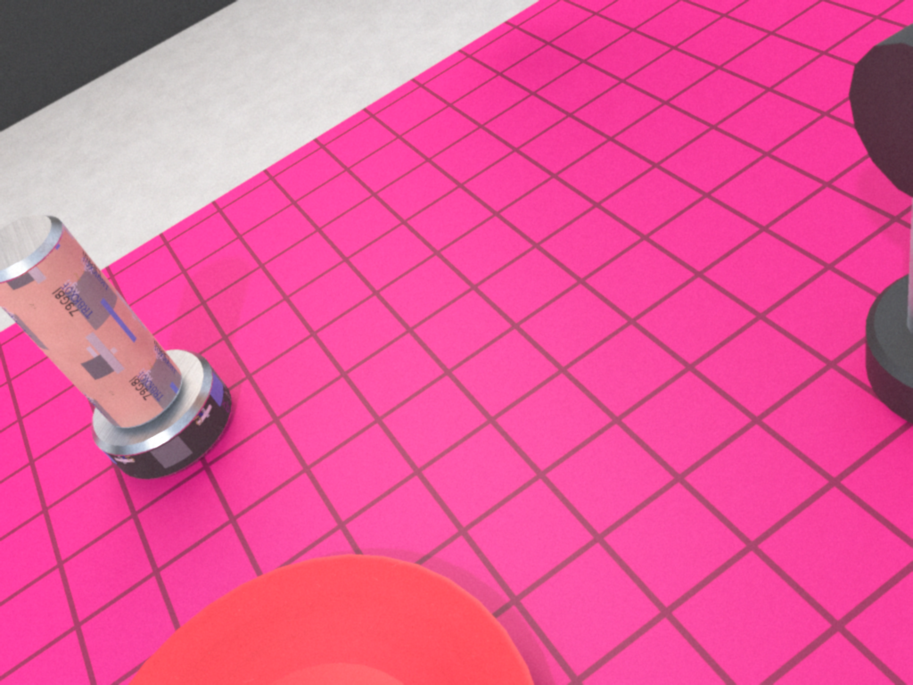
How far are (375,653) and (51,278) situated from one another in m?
0.257

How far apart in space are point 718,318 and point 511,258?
151 millimetres

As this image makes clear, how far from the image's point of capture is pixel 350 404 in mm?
578

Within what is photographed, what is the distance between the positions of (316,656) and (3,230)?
0.285 metres

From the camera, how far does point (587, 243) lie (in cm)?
61.0

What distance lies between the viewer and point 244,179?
96.74 inches

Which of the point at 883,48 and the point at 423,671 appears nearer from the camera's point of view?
the point at 883,48

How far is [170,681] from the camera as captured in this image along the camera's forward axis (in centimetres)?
46.3

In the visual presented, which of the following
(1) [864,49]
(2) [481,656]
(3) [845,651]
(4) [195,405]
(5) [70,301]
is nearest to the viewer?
(3) [845,651]

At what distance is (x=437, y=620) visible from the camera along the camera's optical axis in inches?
17.34

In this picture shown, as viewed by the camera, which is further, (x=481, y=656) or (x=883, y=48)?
(x=481, y=656)

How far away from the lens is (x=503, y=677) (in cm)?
40.8

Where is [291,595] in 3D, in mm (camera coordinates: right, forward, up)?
(-84, 474, -129)

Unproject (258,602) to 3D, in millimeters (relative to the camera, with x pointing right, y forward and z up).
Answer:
(-102, 476, -133)

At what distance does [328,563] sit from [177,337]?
27.3 centimetres

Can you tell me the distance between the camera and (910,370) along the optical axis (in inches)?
16.89

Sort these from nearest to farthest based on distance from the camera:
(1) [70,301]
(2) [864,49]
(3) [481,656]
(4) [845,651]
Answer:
(4) [845,651], (3) [481,656], (1) [70,301], (2) [864,49]

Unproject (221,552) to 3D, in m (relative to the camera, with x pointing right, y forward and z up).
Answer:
(-0.134, 0.531, -0.120)

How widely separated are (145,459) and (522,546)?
9.63 inches

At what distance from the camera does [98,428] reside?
0.583m

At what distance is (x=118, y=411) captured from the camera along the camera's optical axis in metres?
0.556

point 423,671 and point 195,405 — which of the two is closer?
point 423,671

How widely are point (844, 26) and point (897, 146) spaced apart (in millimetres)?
378
